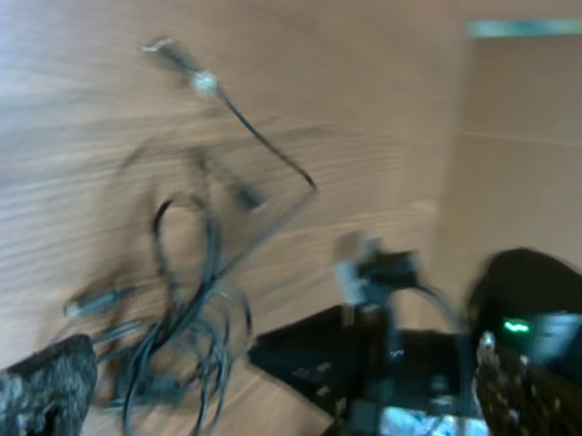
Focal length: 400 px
The photo places the point at [343, 379] at a depth of 27.0 centimetres.
The 3D distance between the point at [557, 64] and the point at [343, 379] comes to 85.3 centimetres.
The straight-line distance between the point at [325, 188] and the point at [480, 208] is 58.6 centimetres.
distance from the point at [485, 90] to the point at [114, 256] is roughly 88.9 centimetres
From the viewpoint of this photo, the point at [557, 64] is 80.2 centimetres away.
